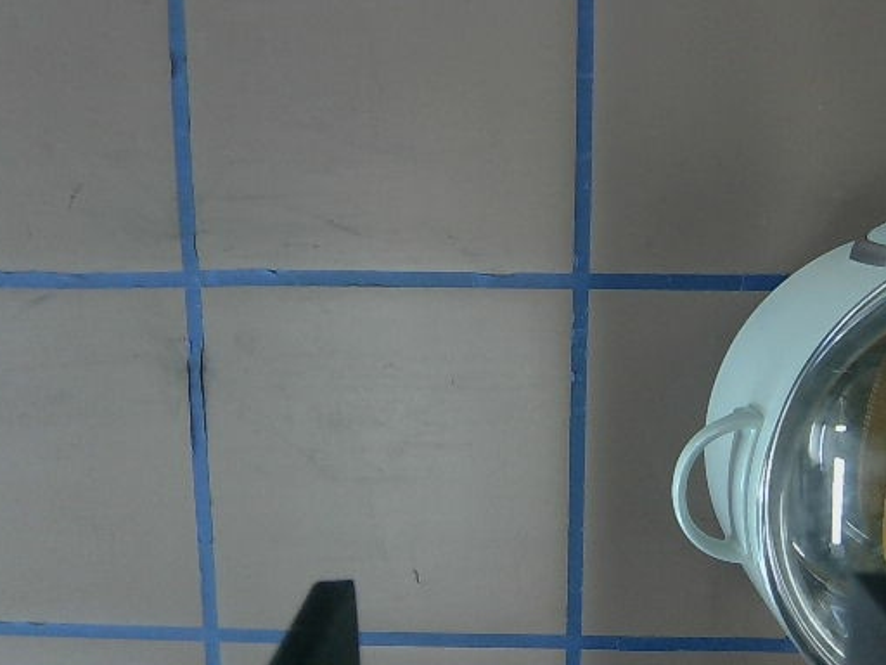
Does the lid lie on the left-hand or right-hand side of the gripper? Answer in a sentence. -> To line up with the lid, the gripper must shift right.
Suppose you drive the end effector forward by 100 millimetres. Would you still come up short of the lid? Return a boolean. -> true
